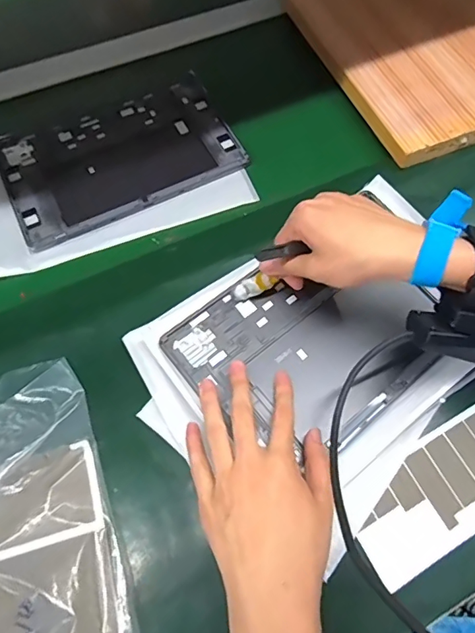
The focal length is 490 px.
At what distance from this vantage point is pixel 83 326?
47.0 centimetres

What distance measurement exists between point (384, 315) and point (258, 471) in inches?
7.40

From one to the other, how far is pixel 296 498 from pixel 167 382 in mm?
152

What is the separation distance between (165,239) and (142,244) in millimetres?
24

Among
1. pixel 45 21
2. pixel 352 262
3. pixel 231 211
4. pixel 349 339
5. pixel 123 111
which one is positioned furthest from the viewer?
pixel 45 21

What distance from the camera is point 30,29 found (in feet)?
4.14

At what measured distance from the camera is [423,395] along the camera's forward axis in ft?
1.34

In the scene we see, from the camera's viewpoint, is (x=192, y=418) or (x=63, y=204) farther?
(x=63, y=204)

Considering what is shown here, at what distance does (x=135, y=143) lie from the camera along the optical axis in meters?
0.58

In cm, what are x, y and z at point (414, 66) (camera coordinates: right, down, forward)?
(21.7, -30.8, 56.1)

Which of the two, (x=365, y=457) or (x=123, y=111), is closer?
(x=365, y=457)

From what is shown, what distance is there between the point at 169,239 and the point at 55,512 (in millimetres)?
266

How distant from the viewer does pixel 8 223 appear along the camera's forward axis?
0.53m

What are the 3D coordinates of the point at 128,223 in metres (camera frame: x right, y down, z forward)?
(-0.114, -0.100, 0.524)

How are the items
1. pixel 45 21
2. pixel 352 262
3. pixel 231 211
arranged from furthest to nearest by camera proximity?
pixel 45 21 → pixel 231 211 → pixel 352 262

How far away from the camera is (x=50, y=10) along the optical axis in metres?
1.25

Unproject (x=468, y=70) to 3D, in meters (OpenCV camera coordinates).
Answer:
(0.280, -0.298, 0.548)

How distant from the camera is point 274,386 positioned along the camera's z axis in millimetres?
413

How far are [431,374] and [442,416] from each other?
0.04 meters

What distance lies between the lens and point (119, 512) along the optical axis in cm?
40.8

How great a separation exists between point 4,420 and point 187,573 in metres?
0.18

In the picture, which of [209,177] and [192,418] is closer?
[192,418]

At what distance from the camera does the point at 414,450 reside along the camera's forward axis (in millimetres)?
412
